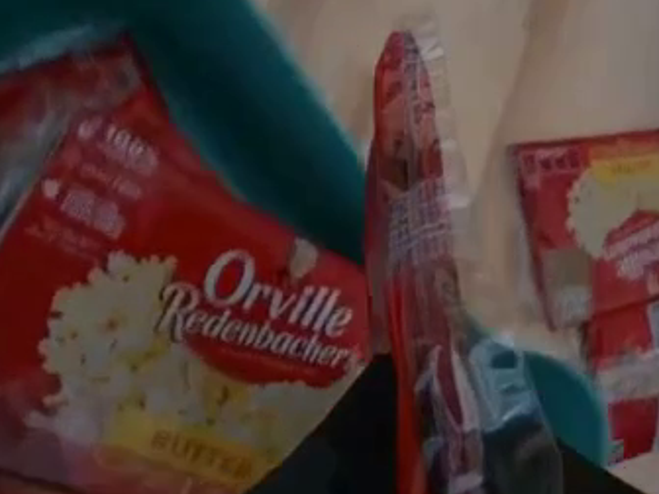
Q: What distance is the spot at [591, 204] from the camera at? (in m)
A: approx. 0.353 m
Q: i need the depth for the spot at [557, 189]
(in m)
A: approx. 0.345 m
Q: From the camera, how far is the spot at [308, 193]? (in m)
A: approx. 0.267 m
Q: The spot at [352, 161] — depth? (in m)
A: approx. 0.233 m
